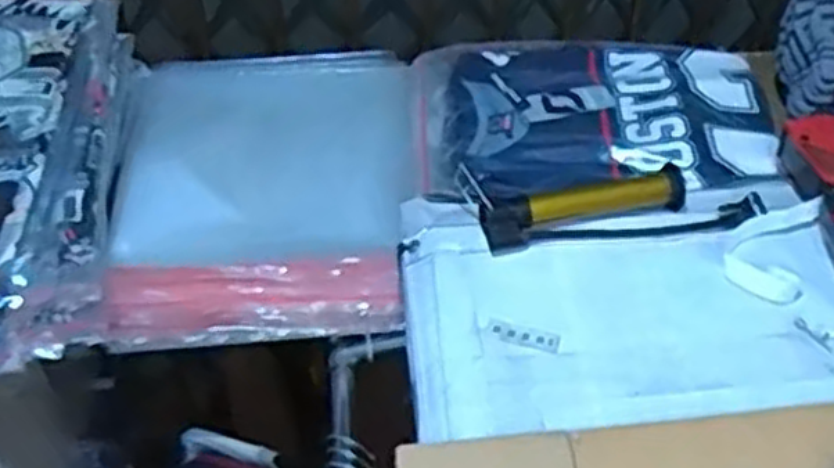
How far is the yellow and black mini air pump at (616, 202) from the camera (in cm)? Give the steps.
Endpoints: (480, 227), (757, 196)
Physical size: about 25.1 cm
Apparent size = sqrt((757 - 480)^2 + (227 - 196)^2) = 279 px
Focal length: about 930 px
Distance = focal length * physical size / apparent size = 930 * 25.1 / 279 = 83.7 cm
